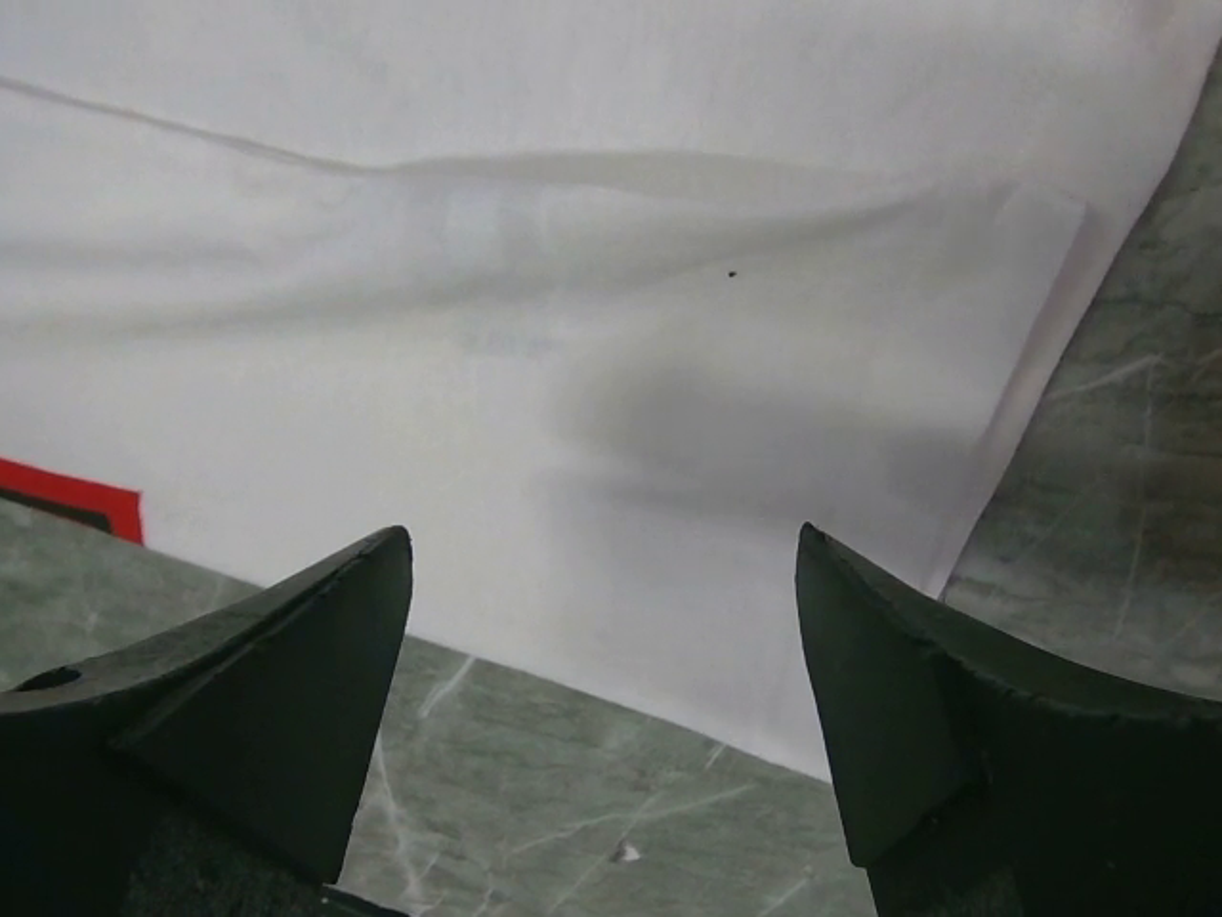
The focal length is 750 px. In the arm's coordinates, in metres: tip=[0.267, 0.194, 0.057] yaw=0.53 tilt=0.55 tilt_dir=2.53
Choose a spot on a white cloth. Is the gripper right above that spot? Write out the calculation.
White cloth: at (354, 268)
Going straight down, the gripper lands at: (651, 463)
Offset right in the image ≈ -0.076 m
Offset up in the image ≈ 0.047 m
Image right, in the arm's axes = (cos(yaw), sin(yaw)) = (cos(0.53), sin(0.53)) = (0.863, 0.506)
Image up, in the arm's axes = (-sin(yaw), cos(yaw)) = (-0.506, 0.863)
Move = offset right × image right + offset up × image up = -0.076 × (0.863, 0.506) + 0.047 × (-0.506, 0.863) = (-0.089, 0.002) m
Target = tip + move = (0.267, 0.194) + (-0.089, 0.002) = (0.178, 0.196) m
Distance to move = √((-0.089)² + 0.002²) = 0.089 m
Lined up (within 0.02 m)? 0.089 ≥ 0.02, so no
